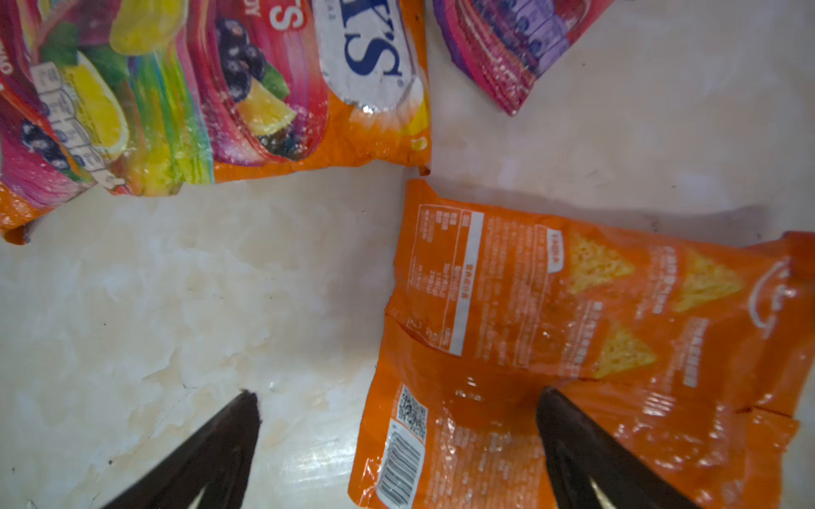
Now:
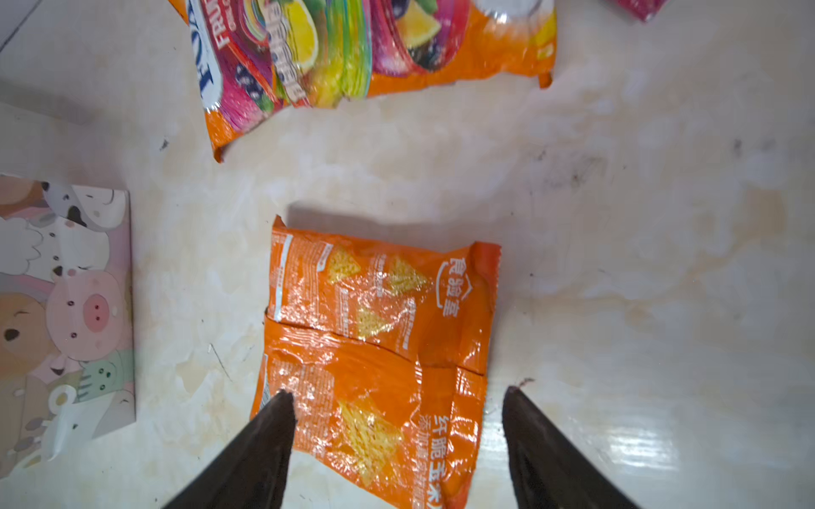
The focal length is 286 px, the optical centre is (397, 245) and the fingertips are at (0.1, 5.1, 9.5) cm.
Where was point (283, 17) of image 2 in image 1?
[65, 85]
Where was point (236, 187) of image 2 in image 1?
[52, 277]
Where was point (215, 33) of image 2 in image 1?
out of view
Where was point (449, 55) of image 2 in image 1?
[311, 145]
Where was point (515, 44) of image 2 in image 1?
[387, 134]
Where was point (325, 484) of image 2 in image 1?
out of view
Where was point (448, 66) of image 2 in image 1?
[313, 156]
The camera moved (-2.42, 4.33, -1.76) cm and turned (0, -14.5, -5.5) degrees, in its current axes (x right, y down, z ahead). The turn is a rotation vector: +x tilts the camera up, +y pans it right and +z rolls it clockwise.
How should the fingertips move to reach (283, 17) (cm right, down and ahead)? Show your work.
Match in image 1: (65, 85)
Lens distortion: small, but non-square pixels can throw off triangulation
Depth ≈ 13.8 cm
Right of the camera ≈ -5.5 cm
Down from the camera ≈ -10.3 cm
From the fingertips = (right, down, depth) - fingertips = (-5.5, -10.3, 13.8) - (0.1, 5.1, 9.5) = (-5.6, -15.4, 4.3) cm
Between the fingers? no
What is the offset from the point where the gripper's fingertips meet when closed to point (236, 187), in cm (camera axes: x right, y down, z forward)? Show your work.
Match in image 1: (52, 277)
Lens distortion: small, but non-square pixels can throw off triangulation
Depth ≈ 22.7 cm
Right of the camera ≈ -12.8 cm
Down from the camera ≈ -4.3 cm
From the fingertips = (right, down, depth) - fingertips = (-12.8, -4.3, 22.7) - (0.1, 5.1, 9.5) = (-12.9, -9.4, 13.2) cm
Between the fingers? no
